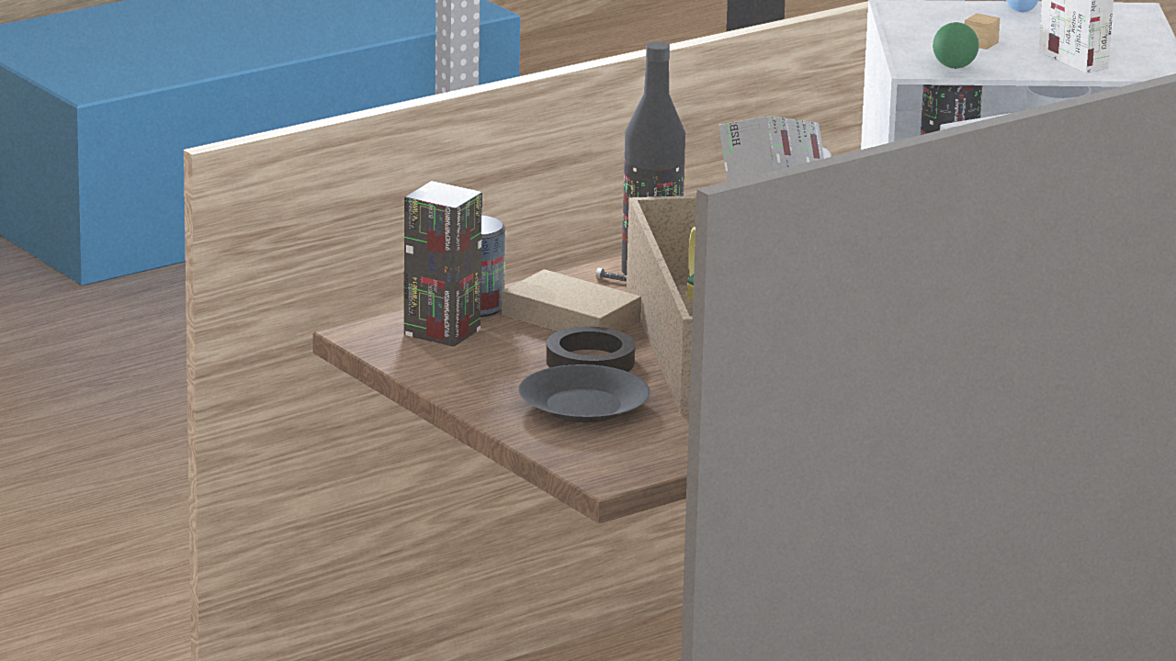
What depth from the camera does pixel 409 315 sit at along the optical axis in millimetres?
5213

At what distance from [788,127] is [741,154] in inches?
3.70

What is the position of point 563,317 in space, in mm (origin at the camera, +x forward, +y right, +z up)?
(5236, -30, 16)

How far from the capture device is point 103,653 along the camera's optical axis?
5.953m

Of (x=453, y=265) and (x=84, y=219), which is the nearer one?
(x=453, y=265)

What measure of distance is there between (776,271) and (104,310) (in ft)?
8.917

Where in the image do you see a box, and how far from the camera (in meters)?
(569,303), 5.245 meters

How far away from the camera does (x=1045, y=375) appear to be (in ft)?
16.033

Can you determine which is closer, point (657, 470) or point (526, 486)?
point (657, 470)

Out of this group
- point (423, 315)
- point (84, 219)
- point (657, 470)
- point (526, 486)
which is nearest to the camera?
point (657, 470)

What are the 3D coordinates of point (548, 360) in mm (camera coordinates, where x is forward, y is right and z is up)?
(5143, -47, -36)

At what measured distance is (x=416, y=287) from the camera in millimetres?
5194

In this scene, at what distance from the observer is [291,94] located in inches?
288.63

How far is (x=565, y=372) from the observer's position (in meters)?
5.090

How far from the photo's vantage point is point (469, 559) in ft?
19.225

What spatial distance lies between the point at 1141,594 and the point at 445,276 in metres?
0.916

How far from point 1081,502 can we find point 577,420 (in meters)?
0.595

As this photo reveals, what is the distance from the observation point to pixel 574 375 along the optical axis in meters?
5.089

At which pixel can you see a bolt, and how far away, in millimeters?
(610, 275), 5400 millimeters
